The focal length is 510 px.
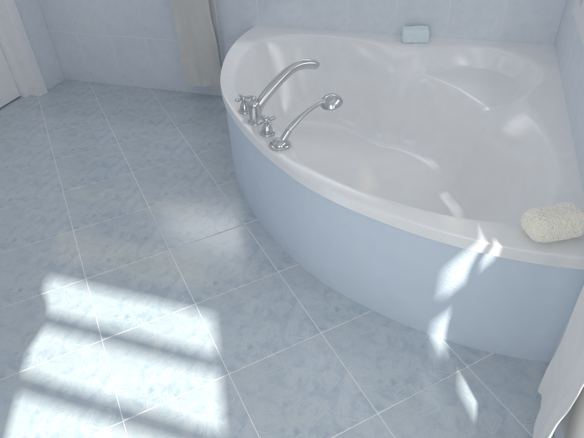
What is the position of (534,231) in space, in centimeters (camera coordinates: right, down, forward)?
(63, 3, 131)

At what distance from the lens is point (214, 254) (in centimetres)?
203

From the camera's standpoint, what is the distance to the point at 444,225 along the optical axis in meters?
1.42

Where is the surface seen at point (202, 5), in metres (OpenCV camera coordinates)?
(-0.49, -1.18, 2.79)

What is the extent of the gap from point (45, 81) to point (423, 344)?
2973 mm

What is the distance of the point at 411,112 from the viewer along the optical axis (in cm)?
250

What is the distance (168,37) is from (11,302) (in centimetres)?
186

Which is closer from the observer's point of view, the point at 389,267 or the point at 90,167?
the point at 389,267

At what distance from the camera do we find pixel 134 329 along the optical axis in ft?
5.73

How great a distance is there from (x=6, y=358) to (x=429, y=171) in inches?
73.7

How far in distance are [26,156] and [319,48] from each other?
5.47 feet

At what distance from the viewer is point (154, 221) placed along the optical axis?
2.21 metres

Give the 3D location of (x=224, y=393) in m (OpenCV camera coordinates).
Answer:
(-0.20, 0.53, 1.54)

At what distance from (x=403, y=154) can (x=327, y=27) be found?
2.70ft

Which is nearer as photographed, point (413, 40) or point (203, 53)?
point (413, 40)

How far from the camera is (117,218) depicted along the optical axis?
2.24 m

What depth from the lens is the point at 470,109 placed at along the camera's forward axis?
2.23 m

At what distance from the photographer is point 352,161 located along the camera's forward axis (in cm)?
249

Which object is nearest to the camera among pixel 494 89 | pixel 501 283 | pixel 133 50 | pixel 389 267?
pixel 501 283

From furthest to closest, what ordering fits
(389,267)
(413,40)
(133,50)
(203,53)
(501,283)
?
(133,50), (203,53), (413,40), (389,267), (501,283)

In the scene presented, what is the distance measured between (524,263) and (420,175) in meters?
1.05

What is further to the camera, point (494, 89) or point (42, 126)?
point (42, 126)

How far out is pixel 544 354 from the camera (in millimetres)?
1555
